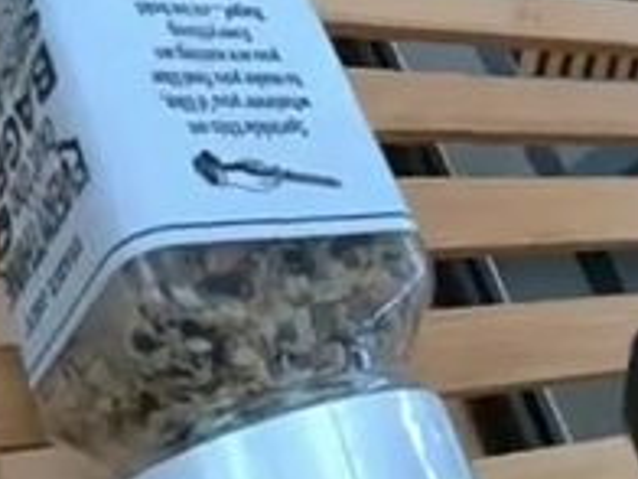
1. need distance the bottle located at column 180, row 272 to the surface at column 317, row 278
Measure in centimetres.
Approx. 1.7 cm
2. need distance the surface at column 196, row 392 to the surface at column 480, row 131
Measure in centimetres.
Approx. 11.9 cm
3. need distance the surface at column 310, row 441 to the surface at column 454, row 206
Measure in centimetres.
Approx. 9.6 cm
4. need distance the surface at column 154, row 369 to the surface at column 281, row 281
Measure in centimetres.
Approx. 1.8 cm
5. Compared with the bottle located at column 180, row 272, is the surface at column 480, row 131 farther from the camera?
Yep
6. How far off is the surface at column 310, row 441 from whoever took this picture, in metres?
Approx. 0.114 m
